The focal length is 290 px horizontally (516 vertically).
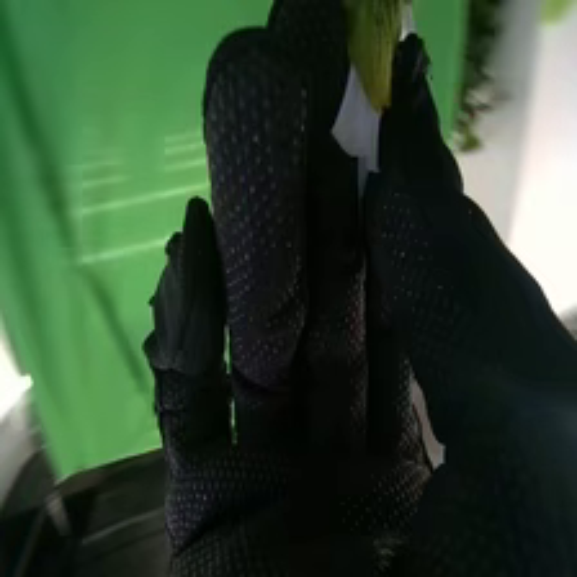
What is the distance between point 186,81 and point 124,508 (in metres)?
2.272

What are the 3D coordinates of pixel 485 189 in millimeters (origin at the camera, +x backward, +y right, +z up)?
(-2676, 1799, 508)

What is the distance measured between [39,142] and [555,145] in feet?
10.483

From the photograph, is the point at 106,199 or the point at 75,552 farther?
the point at 75,552

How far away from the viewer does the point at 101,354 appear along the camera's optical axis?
1.252 metres

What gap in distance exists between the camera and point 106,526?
239.1 centimetres

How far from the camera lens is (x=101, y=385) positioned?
1286mm

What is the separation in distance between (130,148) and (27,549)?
8.359ft

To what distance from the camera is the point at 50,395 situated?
1240 mm

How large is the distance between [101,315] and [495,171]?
303.2 cm

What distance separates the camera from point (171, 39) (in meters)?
1.037

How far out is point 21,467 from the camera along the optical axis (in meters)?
2.962

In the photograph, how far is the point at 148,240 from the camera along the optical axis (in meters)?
1.186

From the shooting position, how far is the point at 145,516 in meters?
2.380

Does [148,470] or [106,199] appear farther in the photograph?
[148,470]

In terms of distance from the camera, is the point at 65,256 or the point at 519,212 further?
the point at 519,212

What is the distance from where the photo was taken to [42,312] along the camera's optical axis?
1.154 meters

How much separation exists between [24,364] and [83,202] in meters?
0.478

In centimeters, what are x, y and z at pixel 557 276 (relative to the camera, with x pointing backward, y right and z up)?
(-235.2, 217.0, 4.5)

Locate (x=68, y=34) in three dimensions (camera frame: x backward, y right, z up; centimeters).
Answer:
(-97.9, -75.7, 48.1)

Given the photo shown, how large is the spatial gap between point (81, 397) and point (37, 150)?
605 mm
